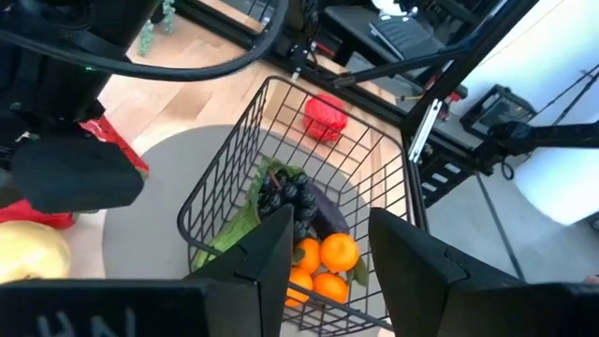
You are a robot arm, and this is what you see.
- What lateral offset separates the basket at pixel (309, 196) from the gripper's fingertips?
- left by 0.3 cm
